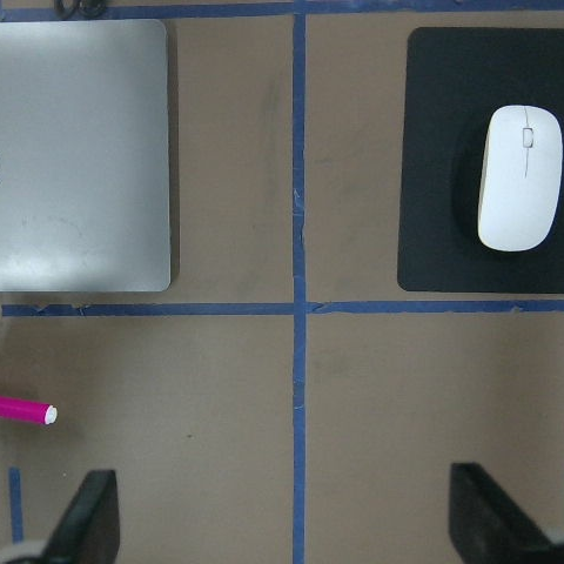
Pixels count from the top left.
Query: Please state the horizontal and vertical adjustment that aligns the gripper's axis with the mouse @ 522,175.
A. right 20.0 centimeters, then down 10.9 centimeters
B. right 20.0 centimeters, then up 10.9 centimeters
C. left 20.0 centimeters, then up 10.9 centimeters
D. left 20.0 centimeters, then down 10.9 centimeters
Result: B.
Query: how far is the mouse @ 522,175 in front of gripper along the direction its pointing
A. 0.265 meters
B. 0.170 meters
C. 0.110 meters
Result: A.
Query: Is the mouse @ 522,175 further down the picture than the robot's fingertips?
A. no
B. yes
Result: A.
